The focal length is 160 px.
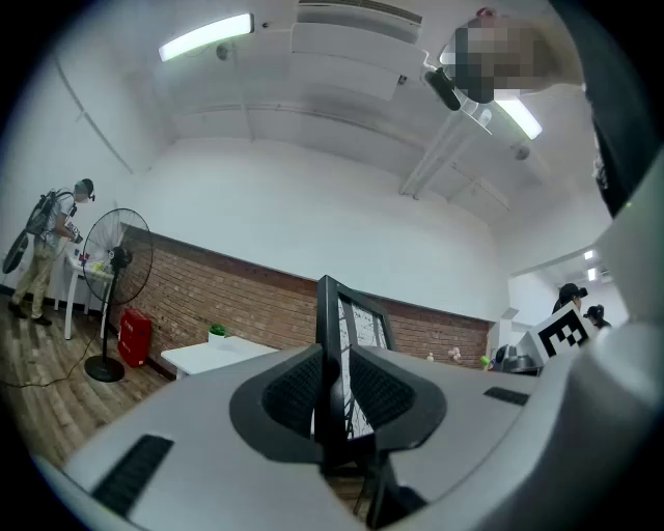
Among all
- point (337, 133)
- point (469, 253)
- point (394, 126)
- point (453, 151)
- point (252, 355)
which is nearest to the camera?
point (252, 355)

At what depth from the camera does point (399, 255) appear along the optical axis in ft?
5.06

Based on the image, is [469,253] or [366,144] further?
[469,253]

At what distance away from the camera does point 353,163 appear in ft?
5.89

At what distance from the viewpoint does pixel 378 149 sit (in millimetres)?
1619

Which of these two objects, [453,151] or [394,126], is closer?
[453,151]

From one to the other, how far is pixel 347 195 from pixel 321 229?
0.54 m

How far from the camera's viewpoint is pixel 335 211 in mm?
1548

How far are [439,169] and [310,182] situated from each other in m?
1.43

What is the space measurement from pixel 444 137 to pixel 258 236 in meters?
1.90

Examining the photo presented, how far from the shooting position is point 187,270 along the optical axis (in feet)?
4.09

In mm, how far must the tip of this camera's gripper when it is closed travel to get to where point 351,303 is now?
44

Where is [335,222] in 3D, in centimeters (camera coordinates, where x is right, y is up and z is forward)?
(1.8, 44.3, 151.0)

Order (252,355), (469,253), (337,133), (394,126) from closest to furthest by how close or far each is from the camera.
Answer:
(252,355)
(394,126)
(337,133)
(469,253)

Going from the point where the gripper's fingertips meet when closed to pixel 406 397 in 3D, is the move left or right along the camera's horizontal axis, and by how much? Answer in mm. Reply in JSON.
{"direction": "right", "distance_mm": 24}

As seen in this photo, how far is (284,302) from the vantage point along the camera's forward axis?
135.1 cm

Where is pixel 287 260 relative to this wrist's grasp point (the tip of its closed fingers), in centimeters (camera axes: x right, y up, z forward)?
(-40.6, 11.0, 121.7)

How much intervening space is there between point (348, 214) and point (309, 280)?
77.8 cm

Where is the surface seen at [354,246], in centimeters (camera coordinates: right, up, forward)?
(19.5, 20.0, 147.6)

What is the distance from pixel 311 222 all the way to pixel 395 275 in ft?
3.16

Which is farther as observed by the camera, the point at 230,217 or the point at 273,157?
the point at 273,157

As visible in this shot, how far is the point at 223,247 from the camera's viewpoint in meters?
1.25

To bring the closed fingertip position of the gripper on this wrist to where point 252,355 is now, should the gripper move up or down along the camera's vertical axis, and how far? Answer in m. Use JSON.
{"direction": "down", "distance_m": 0.545}

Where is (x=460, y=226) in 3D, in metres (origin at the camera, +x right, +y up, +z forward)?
(1.809, 0.586, 1.857)

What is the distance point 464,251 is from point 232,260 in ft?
9.05

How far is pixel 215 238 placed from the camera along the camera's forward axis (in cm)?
126.1

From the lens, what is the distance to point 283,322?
130.2 cm
